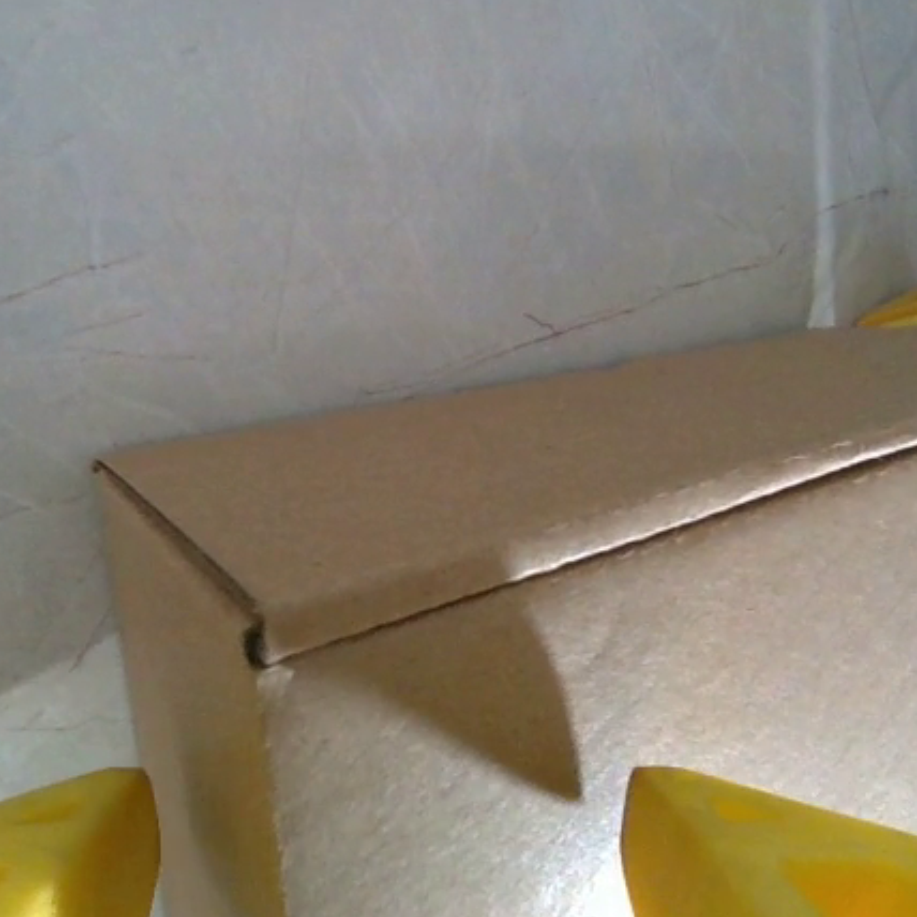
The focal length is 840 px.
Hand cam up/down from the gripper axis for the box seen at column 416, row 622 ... up
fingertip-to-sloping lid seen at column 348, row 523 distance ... 3 cm
